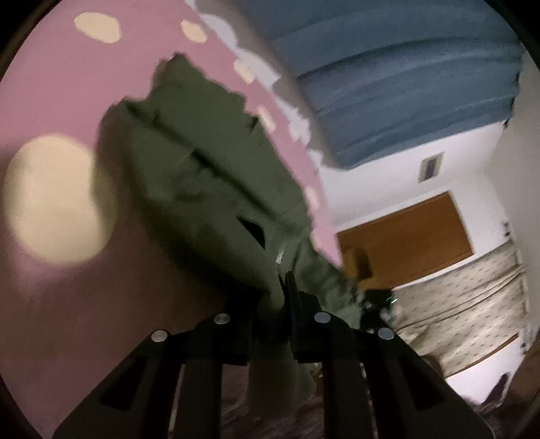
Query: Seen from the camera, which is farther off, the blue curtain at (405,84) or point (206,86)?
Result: The blue curtain at (405,84) is further.
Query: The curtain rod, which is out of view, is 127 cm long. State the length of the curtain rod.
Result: The curtain rod is 127 cm long.
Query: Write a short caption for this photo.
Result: A dark garment lies on a pink patterned sheet in front of a black gripper.
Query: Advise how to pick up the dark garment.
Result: Pinch a fabric fold and lift gently.
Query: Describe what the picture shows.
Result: A wide-angle view shows a black gripper near a dark green garment on a pink sheet with pale round spots, with a blue curtain, white walls and a brown door-like panel in the background.
